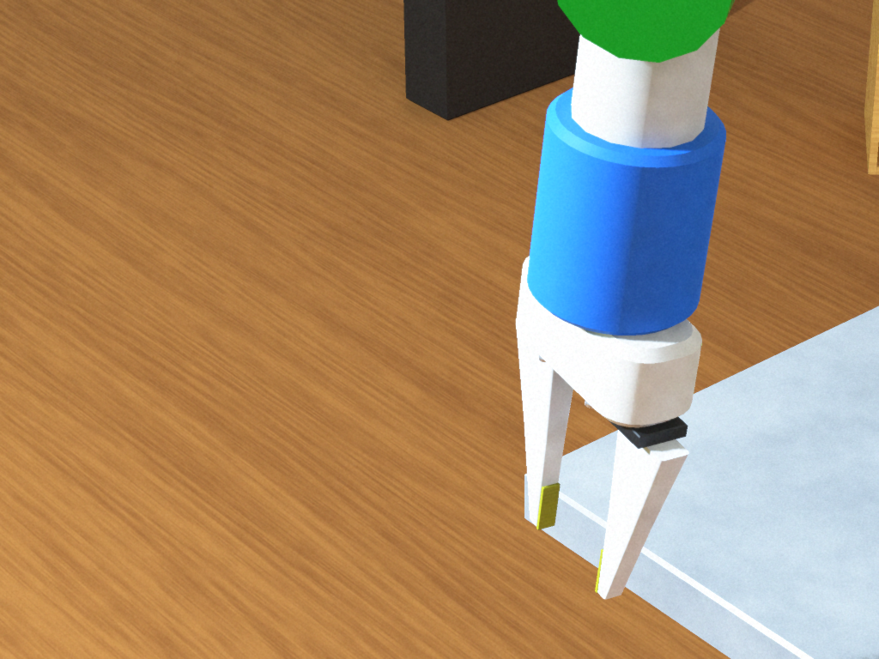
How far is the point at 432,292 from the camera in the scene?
266.6 cm

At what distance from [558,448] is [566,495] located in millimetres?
201

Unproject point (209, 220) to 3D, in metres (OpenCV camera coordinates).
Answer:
(-0.260, -0.123, 2.812)

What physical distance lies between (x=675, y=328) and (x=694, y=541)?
26.7 centimetres

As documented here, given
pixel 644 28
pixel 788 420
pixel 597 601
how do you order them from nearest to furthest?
pixel 644 28
pixel 788 420
pixel 597 601

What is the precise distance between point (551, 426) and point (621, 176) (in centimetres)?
15.3

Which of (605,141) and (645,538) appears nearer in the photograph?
(605,141)

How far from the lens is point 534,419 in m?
1.010

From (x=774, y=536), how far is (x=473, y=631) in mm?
1003

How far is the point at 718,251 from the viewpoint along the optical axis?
2733 millimetres

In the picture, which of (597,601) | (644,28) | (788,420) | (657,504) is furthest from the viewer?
(597,601)

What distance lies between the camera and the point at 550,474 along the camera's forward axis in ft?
3.339

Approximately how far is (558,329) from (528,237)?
5.983 ft

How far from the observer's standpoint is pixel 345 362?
8.349 feet

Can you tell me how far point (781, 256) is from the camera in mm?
2723

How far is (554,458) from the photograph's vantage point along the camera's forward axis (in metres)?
1.014

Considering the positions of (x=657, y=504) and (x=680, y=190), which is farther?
(x=657, y=504)

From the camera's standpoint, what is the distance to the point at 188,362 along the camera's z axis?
254.9 centimetres

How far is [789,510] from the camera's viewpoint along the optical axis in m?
1.196

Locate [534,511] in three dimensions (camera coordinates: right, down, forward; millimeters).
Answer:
(39, 75, 1028)

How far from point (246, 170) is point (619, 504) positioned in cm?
199.3

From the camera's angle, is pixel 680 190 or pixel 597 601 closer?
pixel 680 190

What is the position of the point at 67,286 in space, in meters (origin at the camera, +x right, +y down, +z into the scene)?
(-0.402, -0.047, 2.689)
